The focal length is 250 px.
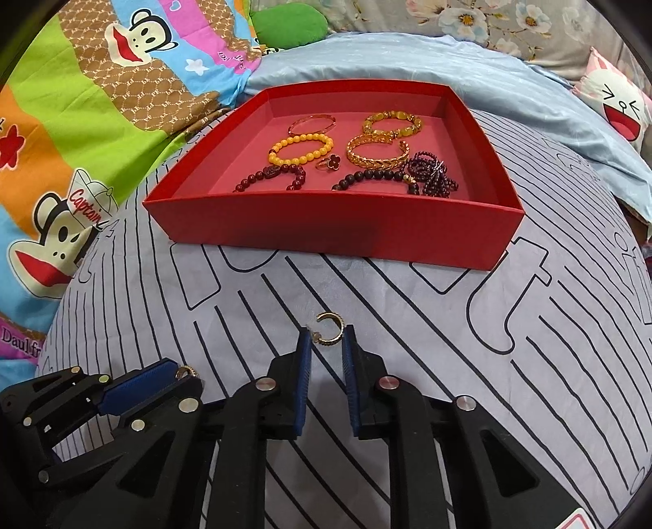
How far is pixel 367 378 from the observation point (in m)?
0.081

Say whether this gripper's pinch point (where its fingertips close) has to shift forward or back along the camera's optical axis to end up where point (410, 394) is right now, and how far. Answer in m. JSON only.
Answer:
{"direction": "back", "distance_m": 0.060}

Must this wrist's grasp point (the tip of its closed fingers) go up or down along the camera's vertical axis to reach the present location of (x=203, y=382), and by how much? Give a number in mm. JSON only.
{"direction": "down", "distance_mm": 26}

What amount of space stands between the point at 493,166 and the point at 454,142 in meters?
0.112

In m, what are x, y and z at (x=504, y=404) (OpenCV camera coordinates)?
(0.089, 0.066, 0.091)

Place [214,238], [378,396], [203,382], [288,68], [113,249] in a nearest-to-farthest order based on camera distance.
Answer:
1. [378,396]
2. [203,382]
3. [214,238]
4. [113,249]
5. [288,68]

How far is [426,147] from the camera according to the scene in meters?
0.212

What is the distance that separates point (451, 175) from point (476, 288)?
10.8 centimetres

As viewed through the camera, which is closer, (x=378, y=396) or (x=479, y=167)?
(x=378, y=396)

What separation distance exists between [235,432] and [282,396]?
2.2 centimetres

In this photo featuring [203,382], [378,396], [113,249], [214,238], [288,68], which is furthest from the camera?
[288,68]

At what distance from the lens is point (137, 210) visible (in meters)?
0.236

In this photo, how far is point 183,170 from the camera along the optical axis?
179 millimetres

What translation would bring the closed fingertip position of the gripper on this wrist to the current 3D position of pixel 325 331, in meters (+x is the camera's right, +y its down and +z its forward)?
(-0.002, -0.006, 0.001)

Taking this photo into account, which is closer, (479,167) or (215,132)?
(479,167)

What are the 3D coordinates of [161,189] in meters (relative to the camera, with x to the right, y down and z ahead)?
(-0.131, -0.067, 0.159)

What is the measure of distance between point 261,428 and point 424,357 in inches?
3.38

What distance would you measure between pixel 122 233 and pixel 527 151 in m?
0.483

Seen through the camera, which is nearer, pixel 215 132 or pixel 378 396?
pixel 378 396

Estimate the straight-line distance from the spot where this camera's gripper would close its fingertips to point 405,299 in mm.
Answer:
47

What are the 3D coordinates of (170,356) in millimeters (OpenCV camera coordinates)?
(-101, 53, 133)

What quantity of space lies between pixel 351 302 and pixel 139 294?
169 millimetres

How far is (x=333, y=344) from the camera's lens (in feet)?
0.414

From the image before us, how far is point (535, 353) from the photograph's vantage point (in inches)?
3.93

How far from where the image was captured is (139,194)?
258 mm

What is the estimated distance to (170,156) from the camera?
314 mm

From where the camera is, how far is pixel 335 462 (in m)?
0.093
